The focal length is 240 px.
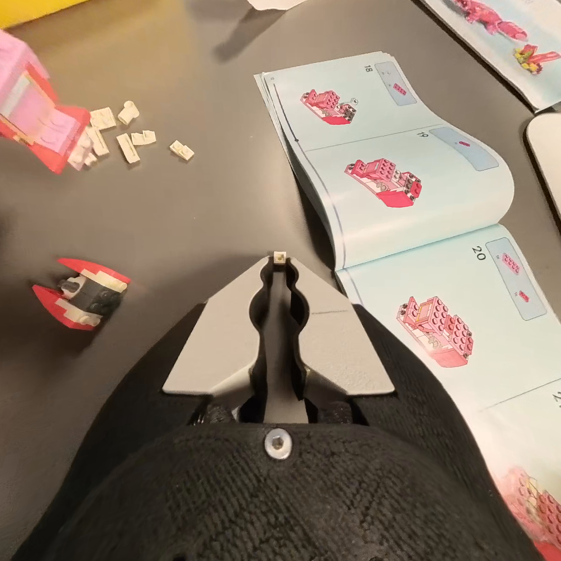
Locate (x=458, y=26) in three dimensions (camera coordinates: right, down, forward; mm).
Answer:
(173, -247, 229)

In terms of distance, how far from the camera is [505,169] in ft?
0.50

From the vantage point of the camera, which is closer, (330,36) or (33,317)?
(33,317)

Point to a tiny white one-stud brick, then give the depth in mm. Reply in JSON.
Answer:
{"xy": [280, 258], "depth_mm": 153}

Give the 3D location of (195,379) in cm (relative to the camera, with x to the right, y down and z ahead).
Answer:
(-2.4, 2.8, 6.8)

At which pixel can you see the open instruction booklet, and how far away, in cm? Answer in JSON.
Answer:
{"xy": [394, 188], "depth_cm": 14.8}

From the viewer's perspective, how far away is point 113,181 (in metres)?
0.17

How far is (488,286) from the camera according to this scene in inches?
6.06

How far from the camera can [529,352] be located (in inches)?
5.65

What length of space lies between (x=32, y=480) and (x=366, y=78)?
35.5 cm

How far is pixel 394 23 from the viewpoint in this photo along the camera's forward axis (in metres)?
0.23

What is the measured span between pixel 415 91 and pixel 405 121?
0.05 metres

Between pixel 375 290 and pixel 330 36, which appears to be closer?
pixel 375 290

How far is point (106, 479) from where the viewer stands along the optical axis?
47 mm

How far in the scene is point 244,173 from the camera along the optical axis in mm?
175

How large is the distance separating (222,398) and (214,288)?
92mm

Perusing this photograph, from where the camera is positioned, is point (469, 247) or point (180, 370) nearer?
point (180, 370)

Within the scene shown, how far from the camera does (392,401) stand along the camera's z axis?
6.2 cm

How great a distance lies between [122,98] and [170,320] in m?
0.19
